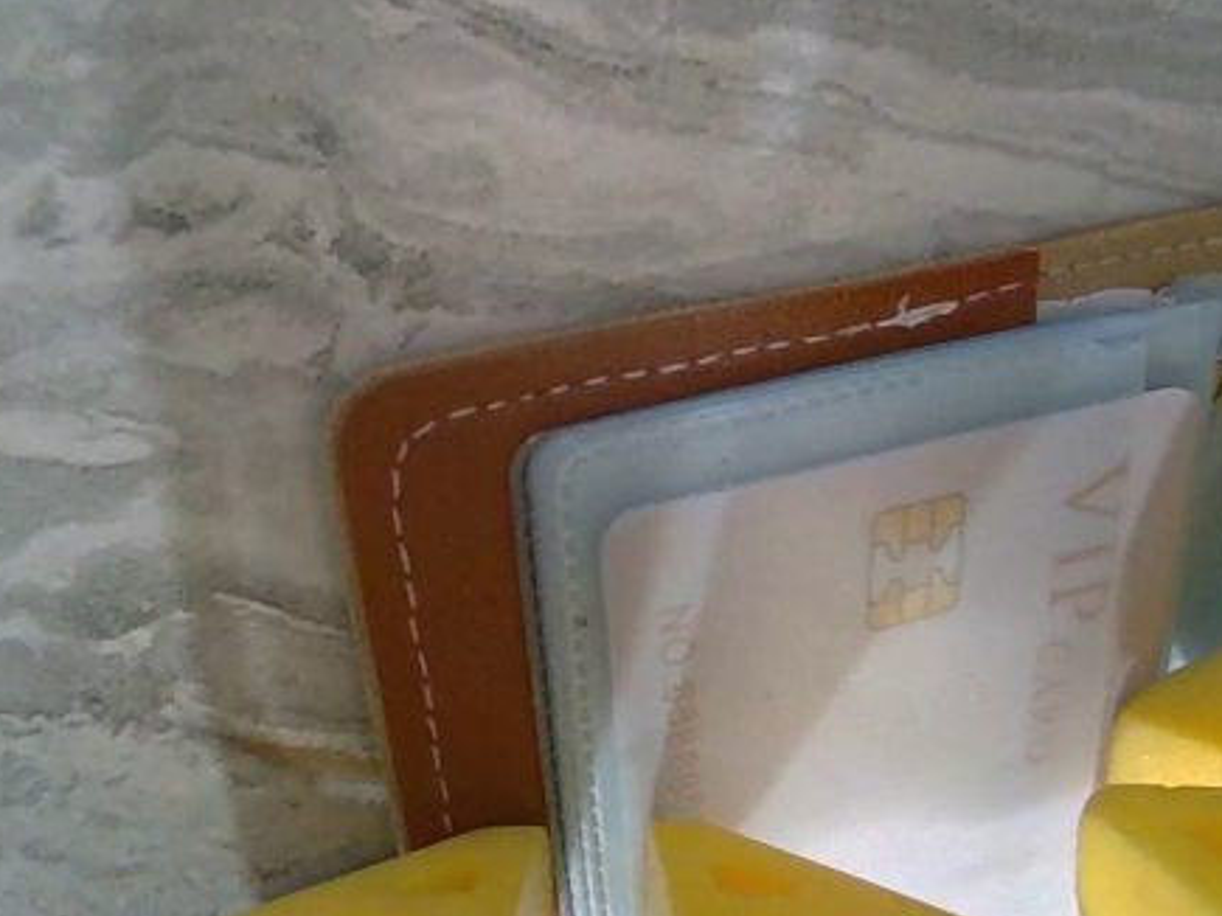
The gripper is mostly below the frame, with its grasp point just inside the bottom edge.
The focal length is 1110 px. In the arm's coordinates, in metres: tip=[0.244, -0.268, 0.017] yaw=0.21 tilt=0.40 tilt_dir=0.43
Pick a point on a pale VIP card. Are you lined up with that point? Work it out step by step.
Pale VIP card: at (875, 656)
Spot straight below the gripper: (593, 883)
Error right in the picture ≈ 0.025 m
Error up in the picture ≈ 0.019 m
Picture right, in the arm's axes = (cos(yaw), sin(yaw)) = (cos(0.21), sin(0.21)) = (0.978, 0.208)
Picture up, in the arm's axes = (-sin(yaw), cos(yaw)) = (-0.208, 0.978)
Move = error right * picture right + error up * picture up = 0.025 * (0.978, 0.208) + 0.019 * (-0.208, 0.978) = (0.020, 0.024) m
New position = tip + move = (0.244, -0.268) + (0.020, 0.024) = (0.264, -0.244) m
Length of the move = sqrt(0.020^2 + 0.024^2) = 0.031 m
Lined up (within 0.02 m)? 0.031 >= 0.02, so no
